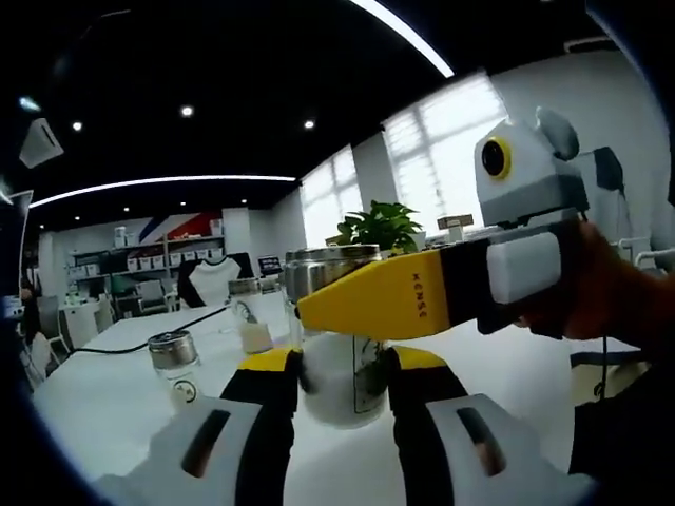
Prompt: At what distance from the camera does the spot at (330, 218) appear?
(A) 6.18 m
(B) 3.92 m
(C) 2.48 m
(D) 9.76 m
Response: B

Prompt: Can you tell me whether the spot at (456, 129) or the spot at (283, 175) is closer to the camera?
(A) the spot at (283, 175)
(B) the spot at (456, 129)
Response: B

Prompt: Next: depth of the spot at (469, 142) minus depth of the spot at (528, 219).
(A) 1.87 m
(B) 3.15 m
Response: A

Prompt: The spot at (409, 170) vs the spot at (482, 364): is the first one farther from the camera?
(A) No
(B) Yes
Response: B

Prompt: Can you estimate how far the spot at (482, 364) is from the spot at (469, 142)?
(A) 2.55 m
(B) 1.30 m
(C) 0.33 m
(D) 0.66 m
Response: A

